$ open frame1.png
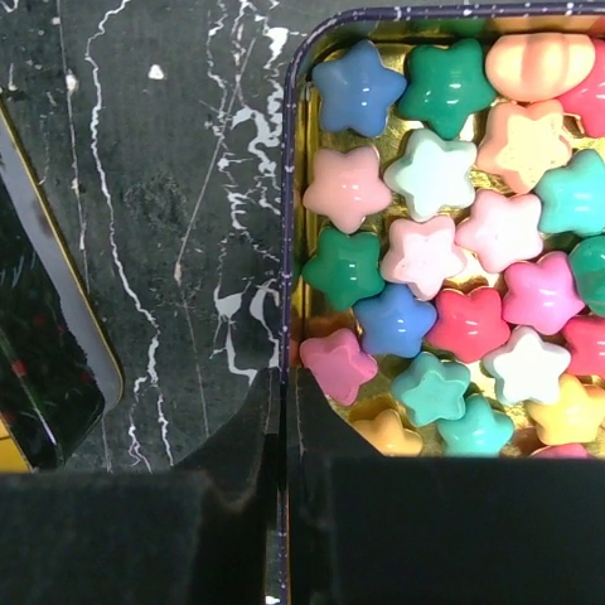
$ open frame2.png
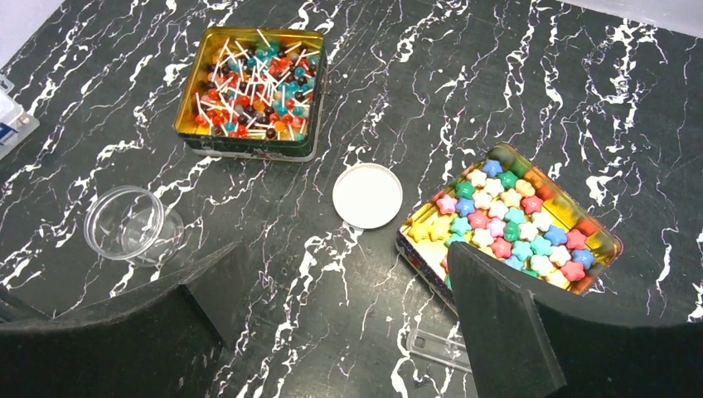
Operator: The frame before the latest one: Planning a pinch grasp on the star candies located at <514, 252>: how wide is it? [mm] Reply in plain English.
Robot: 23 mm wide.
